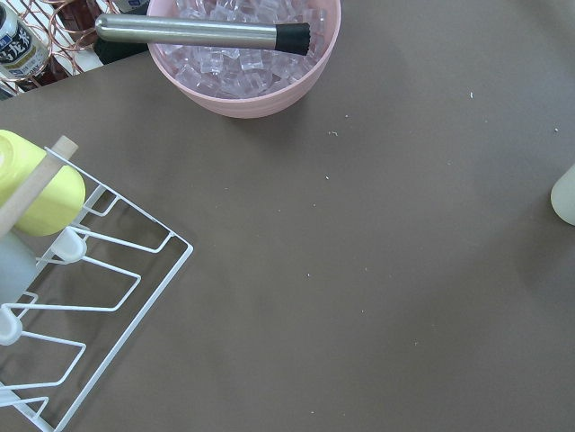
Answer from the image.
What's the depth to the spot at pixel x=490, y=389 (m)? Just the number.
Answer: 0.398
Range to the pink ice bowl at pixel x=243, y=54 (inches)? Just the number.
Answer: 17.8
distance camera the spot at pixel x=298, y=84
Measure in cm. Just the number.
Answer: 39.3
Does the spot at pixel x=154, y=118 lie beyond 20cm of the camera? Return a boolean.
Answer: True
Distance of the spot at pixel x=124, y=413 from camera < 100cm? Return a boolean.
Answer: True
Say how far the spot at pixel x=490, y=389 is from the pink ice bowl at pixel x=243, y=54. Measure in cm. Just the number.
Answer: 42.1
